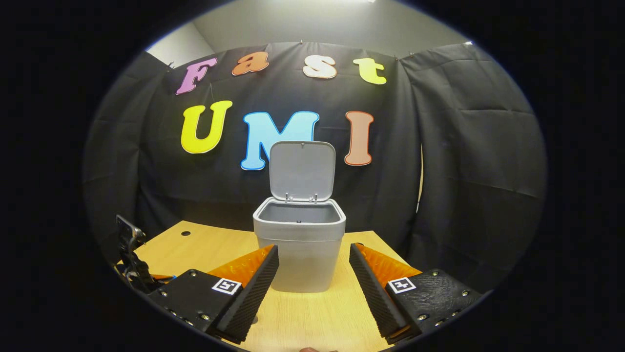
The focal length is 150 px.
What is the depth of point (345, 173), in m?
0.724
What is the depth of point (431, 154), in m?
0.602
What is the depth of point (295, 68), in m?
0.602
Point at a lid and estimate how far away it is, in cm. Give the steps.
Pixel: (300, 159)
Endpoints: (269, 170), (334, 171)
Span in pixels = √((334 − 269)² + (171 − 170)²) = 65 px
Actual span ≈ 18.4 cm
Distance from the camera = focal length × actual span ÷ span in pixels = 150 × 18.4 ÷ 65 = 42.5 cm
